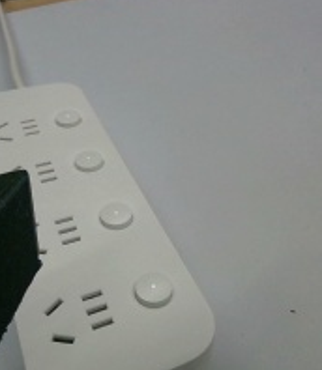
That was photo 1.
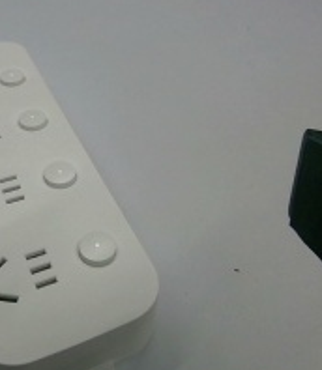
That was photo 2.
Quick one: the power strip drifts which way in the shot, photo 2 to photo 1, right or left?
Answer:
Right
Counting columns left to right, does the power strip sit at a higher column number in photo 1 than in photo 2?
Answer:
Yes
